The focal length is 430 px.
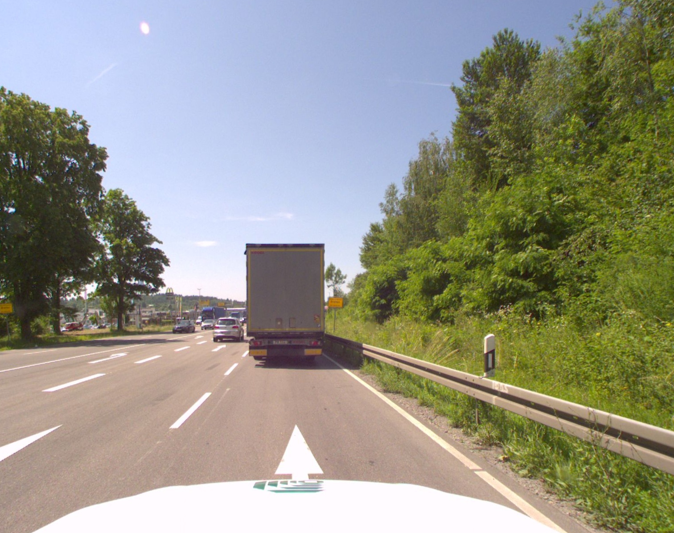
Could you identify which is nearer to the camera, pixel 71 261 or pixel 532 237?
pixel 532 237

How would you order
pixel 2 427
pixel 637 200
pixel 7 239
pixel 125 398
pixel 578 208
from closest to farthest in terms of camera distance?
pixel 2 427, pixel 125 398, pixel 637 200, pixel 578 208, pixel 7 239

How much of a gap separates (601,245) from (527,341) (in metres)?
3.16

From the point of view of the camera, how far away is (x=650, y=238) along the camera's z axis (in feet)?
32.9

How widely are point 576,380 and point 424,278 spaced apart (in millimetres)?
12119

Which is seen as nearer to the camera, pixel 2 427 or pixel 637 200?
pixel 2 427

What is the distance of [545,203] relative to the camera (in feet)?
46.3

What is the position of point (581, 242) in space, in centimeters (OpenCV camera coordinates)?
(691, -58, 1367)

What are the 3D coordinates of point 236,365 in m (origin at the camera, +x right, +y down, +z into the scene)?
(-3.37, 3.23, 13.70)

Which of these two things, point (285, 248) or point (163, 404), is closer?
point (163, 404)

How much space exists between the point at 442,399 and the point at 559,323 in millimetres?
3388

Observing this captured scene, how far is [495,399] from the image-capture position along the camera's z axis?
5.45 meters

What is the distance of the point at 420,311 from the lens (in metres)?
23.1

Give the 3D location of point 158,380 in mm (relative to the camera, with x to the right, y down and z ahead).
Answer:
(-4586, 2858, 10290)

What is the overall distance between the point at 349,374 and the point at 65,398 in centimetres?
696

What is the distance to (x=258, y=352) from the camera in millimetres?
13589

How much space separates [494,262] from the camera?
15.3 meters

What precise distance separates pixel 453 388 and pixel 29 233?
100.0 feet

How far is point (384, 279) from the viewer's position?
28242 mm

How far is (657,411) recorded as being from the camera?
653 centimetres

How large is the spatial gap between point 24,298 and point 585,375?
35612 millimetres

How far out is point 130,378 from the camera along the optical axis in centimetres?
1054

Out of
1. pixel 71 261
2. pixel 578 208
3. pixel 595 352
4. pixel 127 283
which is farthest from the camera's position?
pixel 127 283
